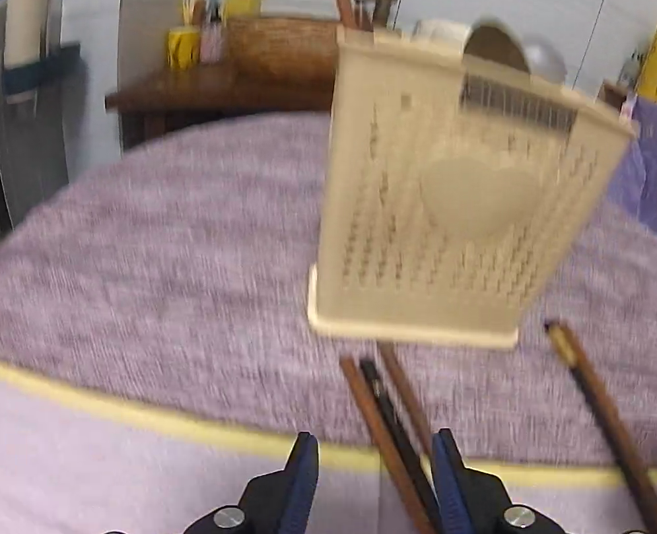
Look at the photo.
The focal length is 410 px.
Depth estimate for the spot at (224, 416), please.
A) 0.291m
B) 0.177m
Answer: B
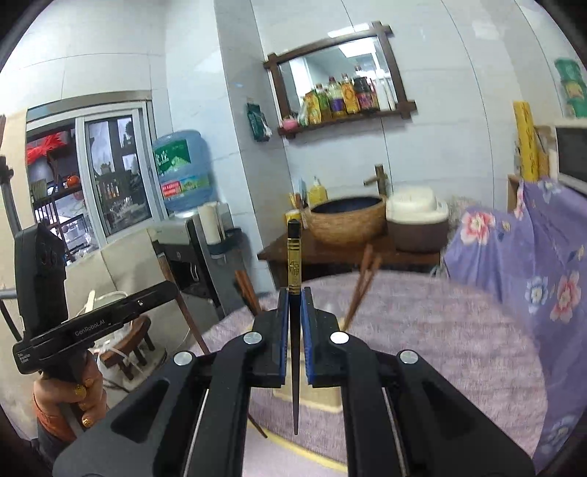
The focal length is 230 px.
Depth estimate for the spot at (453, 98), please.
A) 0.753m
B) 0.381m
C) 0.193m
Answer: A
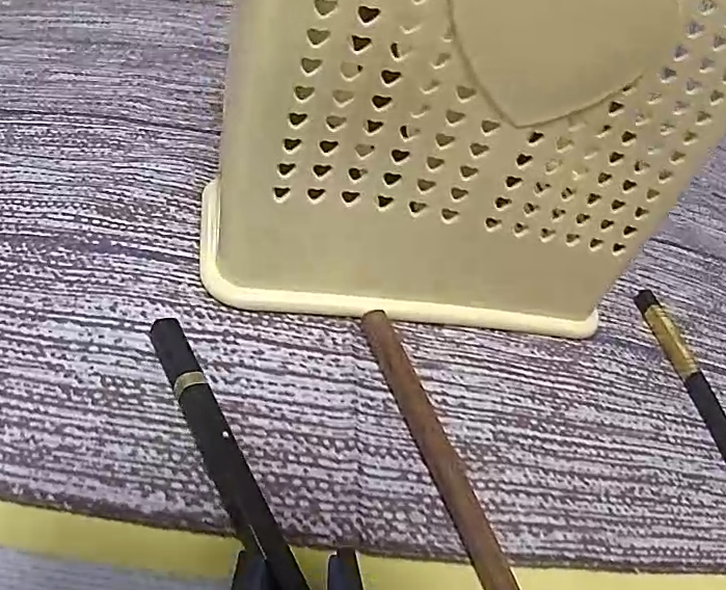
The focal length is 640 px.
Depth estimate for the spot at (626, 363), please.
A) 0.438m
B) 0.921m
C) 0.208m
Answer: C
